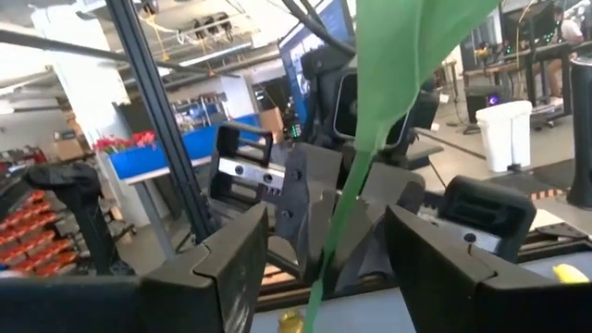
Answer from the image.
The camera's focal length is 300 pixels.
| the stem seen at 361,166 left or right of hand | right |
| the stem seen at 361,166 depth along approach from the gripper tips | 5 mm |
